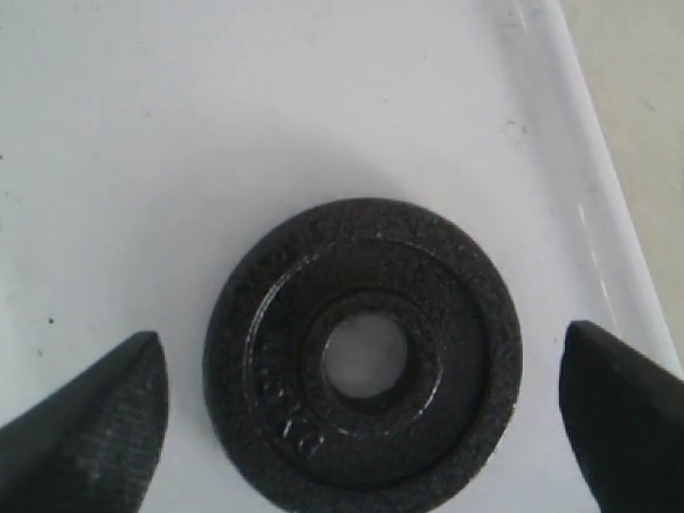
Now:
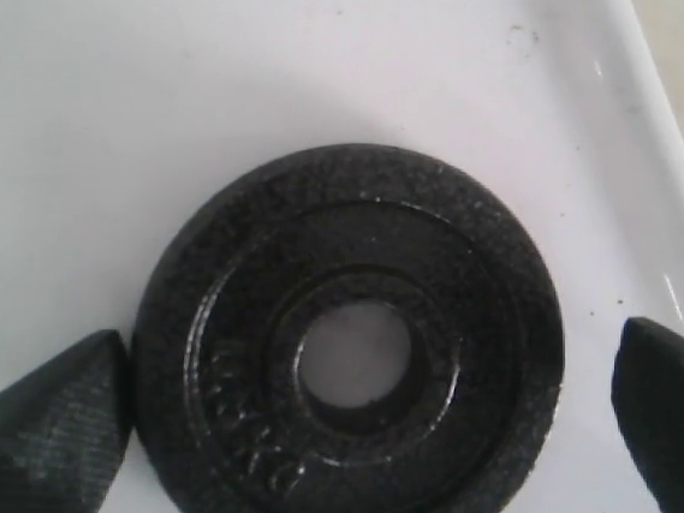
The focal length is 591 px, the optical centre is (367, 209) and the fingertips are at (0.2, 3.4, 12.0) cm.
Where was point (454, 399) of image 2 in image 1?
[437, 393]
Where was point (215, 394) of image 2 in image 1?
[263, 375]
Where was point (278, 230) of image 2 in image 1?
[316, 256]
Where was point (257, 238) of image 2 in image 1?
[302, 262]
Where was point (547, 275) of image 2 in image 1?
[510, 301]
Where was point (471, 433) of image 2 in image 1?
[449, 420]
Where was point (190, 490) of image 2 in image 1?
[241, 443]
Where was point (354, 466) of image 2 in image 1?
[360, 438]
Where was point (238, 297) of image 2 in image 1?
[284, 304]
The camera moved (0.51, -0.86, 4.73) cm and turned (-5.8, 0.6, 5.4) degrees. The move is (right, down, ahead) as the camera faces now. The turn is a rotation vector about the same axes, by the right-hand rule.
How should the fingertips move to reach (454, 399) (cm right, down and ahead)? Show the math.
Same point in image 1: (437, 393)
Lens distortion: small
Without the rotation = (437, 393) rotated by (5.8, -0.6, -5.4) degrees = (443, 322)
Parallax in y = 322 - 399 = -77 px
Pixels from centre = 322 - 209 = 113 px
Depth = (focal length · move down - pixels from centre · move ahead) / parallax = (591 · (-0.86) - 113 · 4.73) / (-77) = (-508.26 - 534.49) / (-77) = -1042.75 / (-77) = 13.5 cm
Right of the camera = (x - centre x) · depth / focal length = (454 - 367) · 13.5 / 591 = 2.0 cm
Down from the camera = (y - centre y) · depth / focal length = (399 - 209) · 13.5 / 591 = 4.3 cm
Offset = (right, down, depth) - fingertips = (2.0, 4.3, 13.5) - (0.2, 3.4, 12.0) = (1.8, 0.9, 1.5) cm
If I closed now, would that point be between the fingertips? maybe
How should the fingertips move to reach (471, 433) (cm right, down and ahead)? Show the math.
Same point in image 1: (449, 420)
Lens distortion: small
Without the rotation = (449, 420) rotated by (5.8, -0.6, -5.4) degrees = (457, 347)
Parallax in y = 347 - 433 = -86 px
Pixels from centre = 347 - 209 = 138 px
Depth = (focal length · move down - pixels from centre · move ahead) / parallax = (591 · (-0.86) - 138 · 4.73) / (-86) = (-508.26 - 652.74) / (-86) = -1161 / (-86) = 13.5 cm
Right of the camera = (x - centre x) · depth / focal length = (471 - 367) · 13.5 / 591 = 2.4 cm
Down from the camera = (y - centre y) · depth / focal length = (433 - 209) · 13.5 / 591 = 5.1 cm
Offset = (right, down, depth) - fingertips = (2.4, 5.1, 13.5) - (0.2, 3.4, 12.0) = (2.2, 1.7, 1.5) cm
If I closed now, would that point be between the fingertips? no
